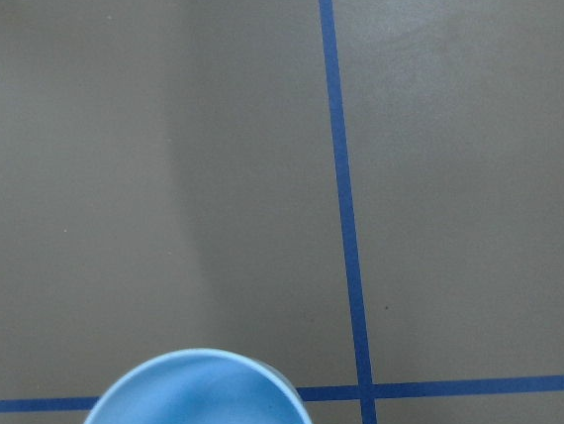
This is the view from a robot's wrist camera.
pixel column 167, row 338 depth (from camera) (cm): 35
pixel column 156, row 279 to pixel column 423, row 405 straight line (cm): 22
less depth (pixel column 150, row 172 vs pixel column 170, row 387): pixel column 170, row 387
